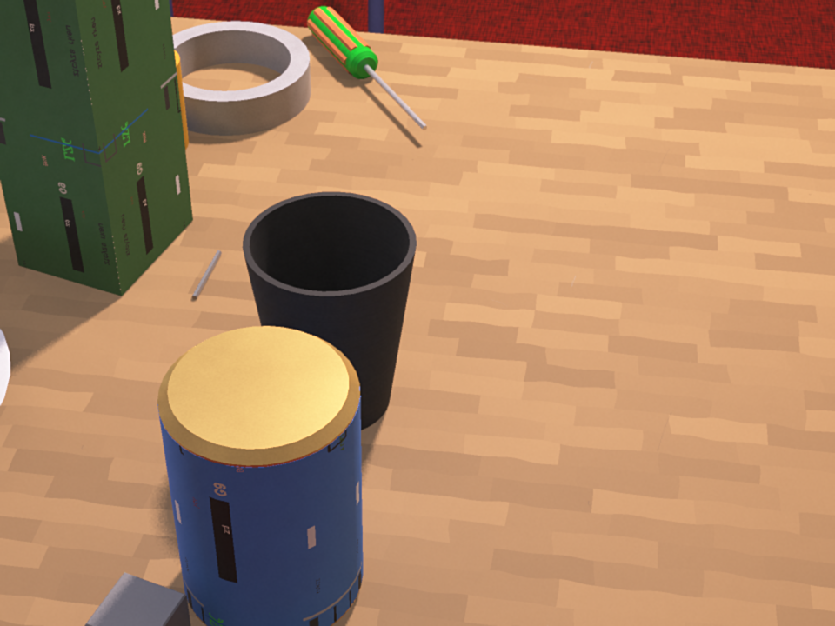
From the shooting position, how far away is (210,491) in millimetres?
493

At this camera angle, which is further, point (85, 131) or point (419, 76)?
point (419, 76)

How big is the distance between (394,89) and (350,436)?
42.4 centimetres

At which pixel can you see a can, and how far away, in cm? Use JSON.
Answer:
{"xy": [265, 477], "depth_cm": 48.4}

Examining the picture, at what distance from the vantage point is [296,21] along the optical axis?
8.869 feet

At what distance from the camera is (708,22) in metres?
2.725

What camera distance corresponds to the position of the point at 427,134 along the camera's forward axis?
2.758 feet

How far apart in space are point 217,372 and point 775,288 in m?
0.344

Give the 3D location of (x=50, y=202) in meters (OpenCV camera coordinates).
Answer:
(-0.184, -0.056, 0.694)

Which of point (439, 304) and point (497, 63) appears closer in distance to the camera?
point (439, 304)

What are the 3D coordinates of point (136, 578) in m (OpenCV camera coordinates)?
(-0.110, 0.104, 0.540)

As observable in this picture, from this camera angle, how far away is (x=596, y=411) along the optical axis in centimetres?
65.6

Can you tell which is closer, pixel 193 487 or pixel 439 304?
pixel 193 487

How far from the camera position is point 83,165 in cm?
66.9

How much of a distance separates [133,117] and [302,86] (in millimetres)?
188

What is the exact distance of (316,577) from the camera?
52.8 centimetres

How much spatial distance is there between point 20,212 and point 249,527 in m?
0.283

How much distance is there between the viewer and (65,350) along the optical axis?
2.243 ft
